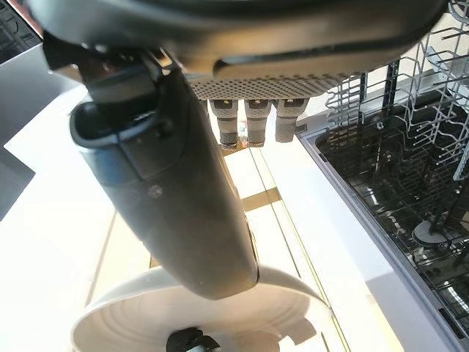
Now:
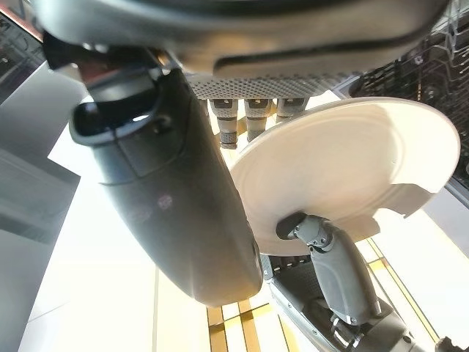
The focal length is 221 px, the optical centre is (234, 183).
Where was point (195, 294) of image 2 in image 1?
on the gripper
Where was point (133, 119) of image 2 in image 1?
moved
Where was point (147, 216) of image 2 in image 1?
moved
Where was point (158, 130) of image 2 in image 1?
on the gripper
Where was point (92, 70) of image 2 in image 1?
on the gripper
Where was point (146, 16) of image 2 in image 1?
on the gripper
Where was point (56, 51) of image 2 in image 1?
on the gripper
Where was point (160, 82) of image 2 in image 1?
on the gripper
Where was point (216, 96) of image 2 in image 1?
on the gripper
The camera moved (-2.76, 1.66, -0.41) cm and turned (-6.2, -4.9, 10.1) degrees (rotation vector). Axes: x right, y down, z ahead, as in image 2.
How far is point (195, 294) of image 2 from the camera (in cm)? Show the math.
Same point in image 1: it moves with the camera, so can't triangulate
Estimated depth ~ 9.4 cm
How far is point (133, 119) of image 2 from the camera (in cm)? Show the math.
Same point in image 1: it moved, so can't triangulate
Estimated depth ~ 5.1 cm
